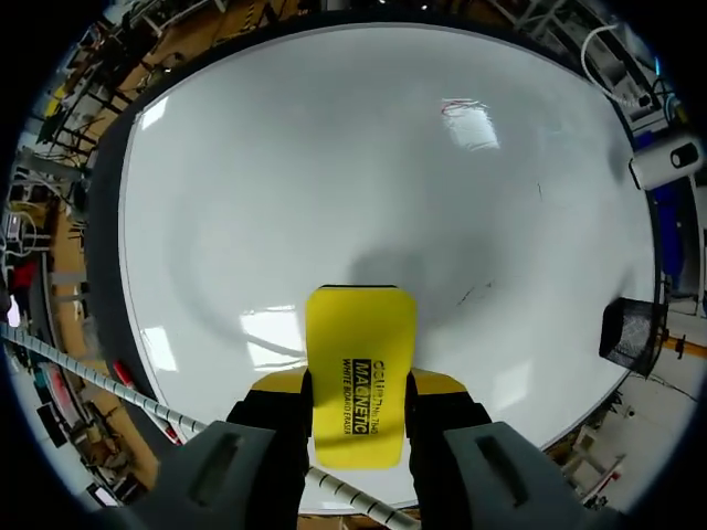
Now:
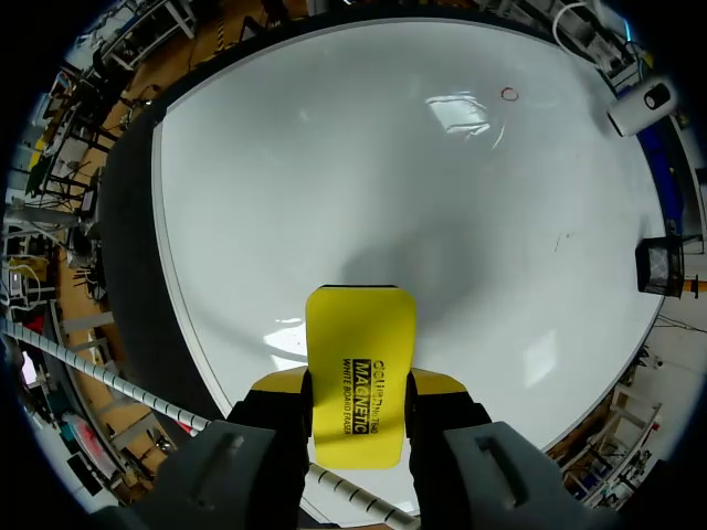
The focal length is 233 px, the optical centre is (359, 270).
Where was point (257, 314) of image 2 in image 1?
[168, 303]
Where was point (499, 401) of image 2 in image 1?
hidden
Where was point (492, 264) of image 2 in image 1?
hidden
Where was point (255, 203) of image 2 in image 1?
[176, 214]
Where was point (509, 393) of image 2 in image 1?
hidden
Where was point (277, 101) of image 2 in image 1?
[211, 118]
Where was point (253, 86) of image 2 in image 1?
[201, 100]
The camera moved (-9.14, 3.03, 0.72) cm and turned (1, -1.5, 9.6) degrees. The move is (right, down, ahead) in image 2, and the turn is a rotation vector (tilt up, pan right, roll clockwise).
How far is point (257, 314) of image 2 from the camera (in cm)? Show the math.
In image 1: (168, 303)
Lens distortion: too large to triangulate
Depth ≈ 16.0 cm
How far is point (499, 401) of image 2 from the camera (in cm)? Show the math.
In image 1: hidden, so can't triangulate
Depth ≈ 15.7 cm
